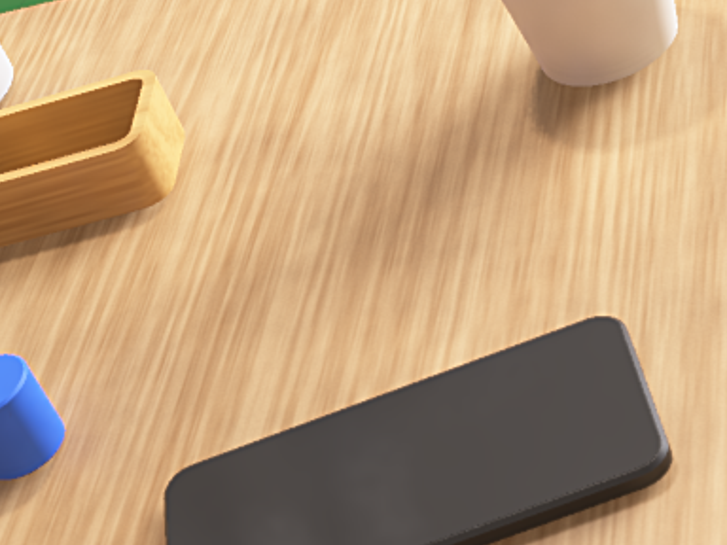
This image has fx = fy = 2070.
### Compute the depth of the cylinder at x=4, y=417 in camera coordinates. [mm] Roughly is fine. Say it as you would aloud.
six hundred ninety-six millimetres

### From where the camera is, is the tray at x=67, y=180 the more distant one compared to the spot at pixel x=667, y=369?
yep

### Depth comparison between the phone at x=409, y=479 and the spot at pixel x=487, y=87: which is farther?
the spot at pixel x=487, y=87

### Would the spot at pixel x=178, y=513 be farther from the viewpoint than the spot at pixel x=561, y=55?
nope

### In this photo, does the spot at pixel x=606, y=347 lie less than 2000 millimetres from the point the shot was taken from?
yep

### how far is it the spot at pixel x=487, y=87 to the cylinder at x=4, y=417
[mm] Roughly is fine. Say it as you would aloud.
two hundred twenty-seven millimetres

### In this picture, how far from the camera is the spot at pixel x=546, y=360 in mm? Roughly is fine. Say it as you would aloud.
six hundred forty-six millimetres

### the spot at pixel x=25, y=159 further than 1500 millimetres from cam
nope

